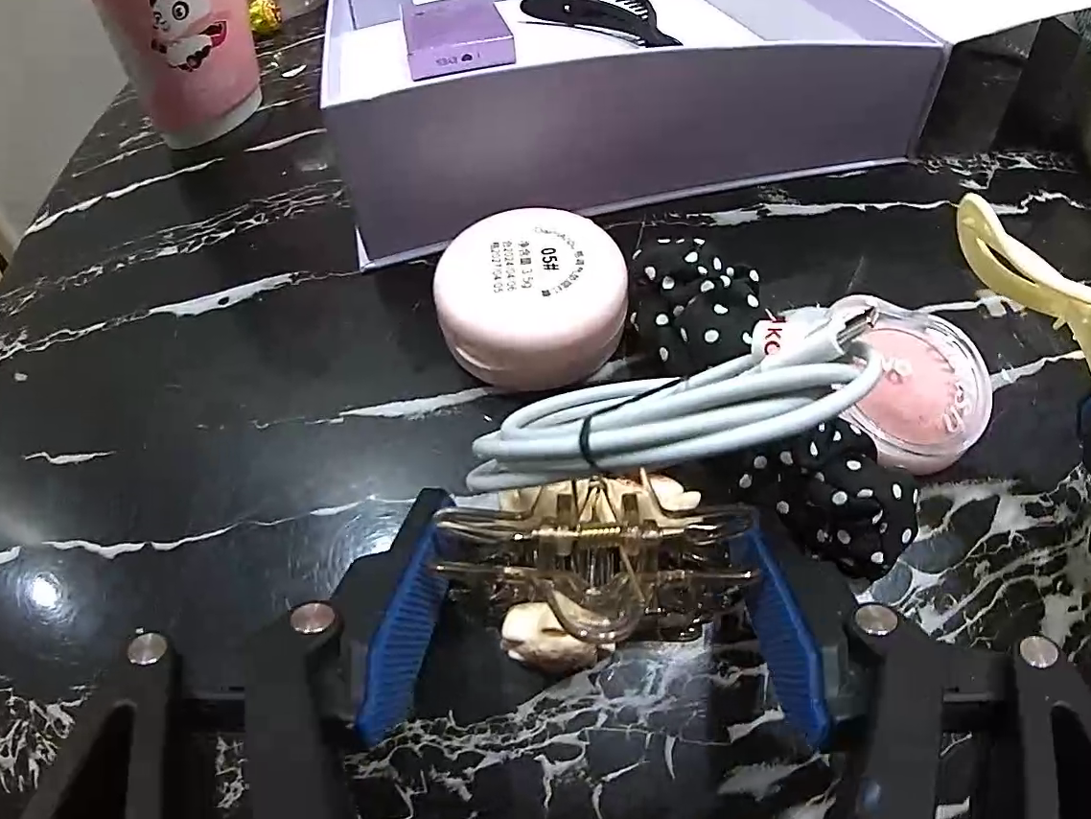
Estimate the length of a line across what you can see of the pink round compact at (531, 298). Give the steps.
True size ≈ 4.7 cm
Endpoints: (434, 308), (628, 290)
Apparent size = √((628 − 434)² + (308 − 290)²) = 195 px
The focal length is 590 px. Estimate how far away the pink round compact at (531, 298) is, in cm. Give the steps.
Distance = focal length × true size / apparent size = 590 × 4.7 / 195 = 14.2 cm
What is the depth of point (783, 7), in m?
0.254
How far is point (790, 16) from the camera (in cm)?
25.4
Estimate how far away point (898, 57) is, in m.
0.172
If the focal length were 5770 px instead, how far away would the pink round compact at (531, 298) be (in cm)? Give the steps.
Distance = focal length × true size / apparent size = 5770 × 4.7 / 195 = 139.1 cm
